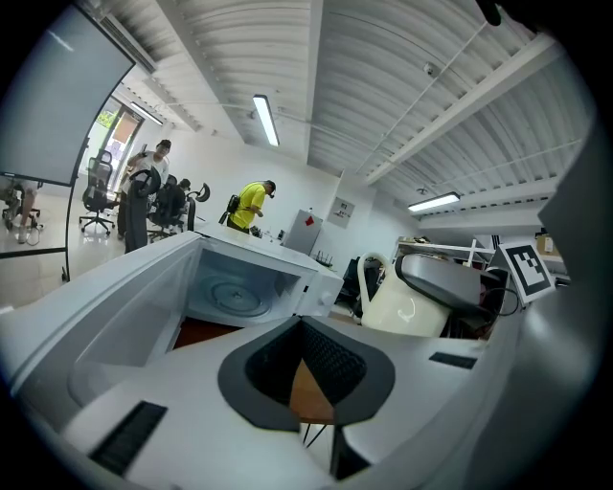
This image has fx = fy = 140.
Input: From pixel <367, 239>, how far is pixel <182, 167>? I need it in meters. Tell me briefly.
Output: Going straight from pixel <367, 239> to pixel <182, 167> covers 5.106 m.
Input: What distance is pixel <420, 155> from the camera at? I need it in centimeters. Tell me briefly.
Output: Relative to the camera, pixel <420, 155> sits at a depth of 170.0 cm.
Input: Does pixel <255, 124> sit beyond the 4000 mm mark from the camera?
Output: No
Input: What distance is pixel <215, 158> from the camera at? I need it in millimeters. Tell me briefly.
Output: Along the camera's viewing axis, pixel <215, 158> is 3009 mm out.
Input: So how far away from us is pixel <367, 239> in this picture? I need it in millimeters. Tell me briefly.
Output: The z-distance from the camera to pixel <367, 239> is 3261 mm.
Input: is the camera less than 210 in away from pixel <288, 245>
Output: Yes
